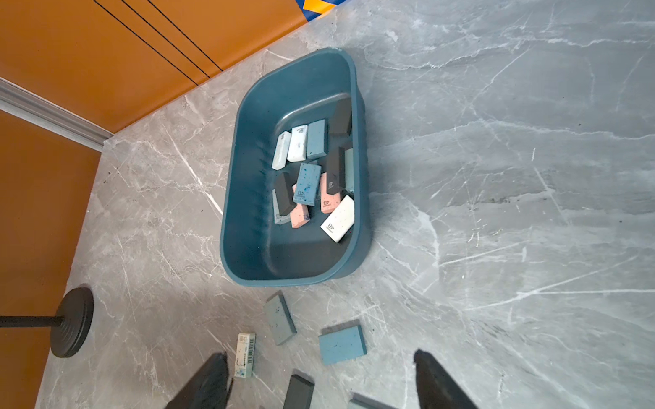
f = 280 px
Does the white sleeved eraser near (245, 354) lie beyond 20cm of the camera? yes
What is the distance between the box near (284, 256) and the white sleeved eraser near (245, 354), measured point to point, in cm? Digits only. 11.0
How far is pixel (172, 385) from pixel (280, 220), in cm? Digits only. 25.3
